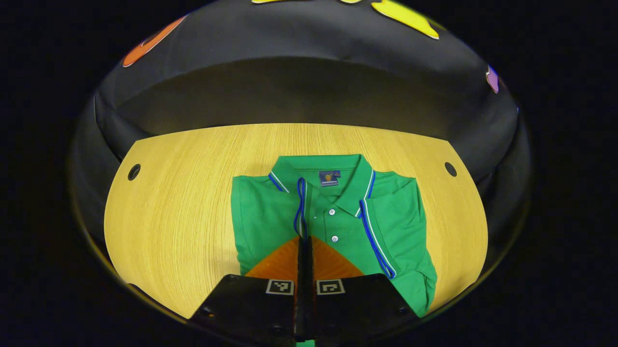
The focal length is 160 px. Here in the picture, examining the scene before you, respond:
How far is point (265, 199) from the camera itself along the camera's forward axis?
205mm

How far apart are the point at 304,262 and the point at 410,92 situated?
0.36m

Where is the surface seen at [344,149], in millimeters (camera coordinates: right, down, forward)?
(70, -57, 282)

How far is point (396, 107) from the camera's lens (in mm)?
263

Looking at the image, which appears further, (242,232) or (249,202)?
(249,202)

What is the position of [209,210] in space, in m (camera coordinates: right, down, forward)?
(-0.141, 0.056, 0.184)

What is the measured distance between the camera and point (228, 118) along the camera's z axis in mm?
276

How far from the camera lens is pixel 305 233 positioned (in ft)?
0.51

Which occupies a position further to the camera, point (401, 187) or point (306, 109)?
point (306, 109)

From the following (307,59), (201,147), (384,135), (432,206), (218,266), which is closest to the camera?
(218,266)

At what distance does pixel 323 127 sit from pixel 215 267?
0.34 m

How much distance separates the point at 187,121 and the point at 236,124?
0.13 meters

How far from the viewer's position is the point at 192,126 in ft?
0.91

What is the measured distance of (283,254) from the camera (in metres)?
0.11

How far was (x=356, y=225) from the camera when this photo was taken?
7.53 inches

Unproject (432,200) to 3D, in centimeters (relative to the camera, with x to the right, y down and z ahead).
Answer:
(23.7, 5.2, 22.0)

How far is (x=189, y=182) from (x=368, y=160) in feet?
1.06

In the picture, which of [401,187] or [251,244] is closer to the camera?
[251,244]

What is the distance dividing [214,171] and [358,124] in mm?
312

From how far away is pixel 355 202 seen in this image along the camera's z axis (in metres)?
0.21

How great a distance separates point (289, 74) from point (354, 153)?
0.20 metres

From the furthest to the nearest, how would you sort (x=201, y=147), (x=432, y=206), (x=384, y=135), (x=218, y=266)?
(x=384, y=135), (x=201, y=147), (x=432, y=206), (x=218, y=266)

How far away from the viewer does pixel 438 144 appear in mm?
332
